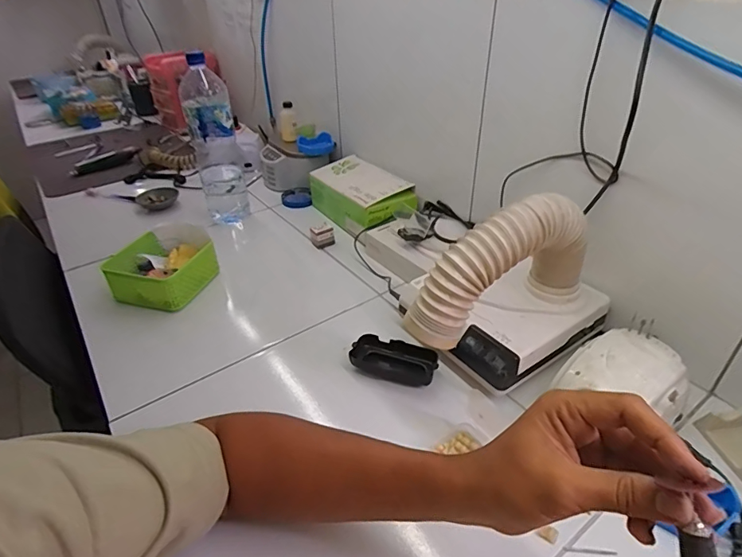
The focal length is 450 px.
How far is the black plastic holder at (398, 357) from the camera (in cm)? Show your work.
Endpoints: (350, 349), (434, 371)
Physical size ≈ 11.3 cm
Size in pixels = √((434 - 350)² + (371 - 349)²) = 87 px
Depth = focal length × physical size / size in pixels = 450 × 11.3 / 87 = 58.4 cm
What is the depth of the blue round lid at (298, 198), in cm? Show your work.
Endpoints: (281, 199), (312, 199)
Physical size ≈ 6.9 cm
Size in pixels = 312 - 281 = 31 px
Depth = focal length × physical size / size in pixels = 450 × 6.9 / 31 = 100.2 cm
